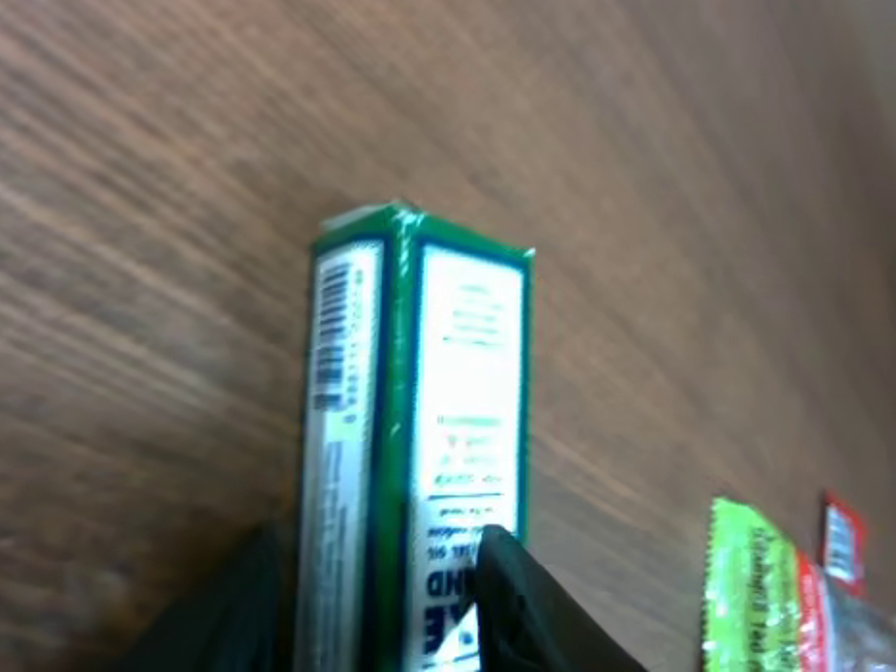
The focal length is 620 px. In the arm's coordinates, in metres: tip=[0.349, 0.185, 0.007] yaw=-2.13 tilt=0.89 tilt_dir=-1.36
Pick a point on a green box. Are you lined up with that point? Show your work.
Green box: at (440, 423)
Spot straight below the gripper: (374, 553)
Offset right in the image ~ 0.004 m
Offset up in the image ~ 0.020 m
Image right, in the arm's axes = (cos(yaw), sin(yaw)) = (cos(-2.13), sin(-2.13)) = (-0.531, -0.848)
Image up, in the arm's axes = (-sin(yaw), cos(yaw)) = (0.848, -0.531)
Move = offset right * image right + offset up * image up = 0.004 * (-0.531, -0.848) + 0.020 * (0.848, -0.531) = (0.015, -0.014) m
New position = tip + move = (0.349, 0.185) + (0.015, -0.014) = (0.364, 0.171) m
Distance to move = sqrt(0.015**2 + (-0.014)**2) = 0.021 m
Lined up (within 0.02 m)? 0.021 >= 0.02, so no
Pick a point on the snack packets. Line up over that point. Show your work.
Snack packets: at (756, 576)
Spot straight below the gripper: (374, 553)
Offset right in the image ~ 0.177 m
Offset up in the image ~ -0.033 m
Image right, in the arm's axes = (cos(yaw), sin(yaw)) = (cos(-2.13), sin(-2.13)) = (-0.531, -0.848)
Image up, in the arm's axes = (-sin(yaw), cos(yaw)) = (0.848, -0.531)
Move = offset right * image right + offset up * image up = 0.177 * (-0.531, -0.848) + (-0.033) * (0.848, -0.531) = (-0.122, -0.133) m
New position = tip + move = (0.349, 0.185) + (-0.122, -0.133) = (0.227, 0.052) m
Distance to move = sqrt((-0.122)**2 + (-0.133)**2) = 0.180 m
Lined up before moving (within 0.02 m)? 0.180 >= 0.02, so no
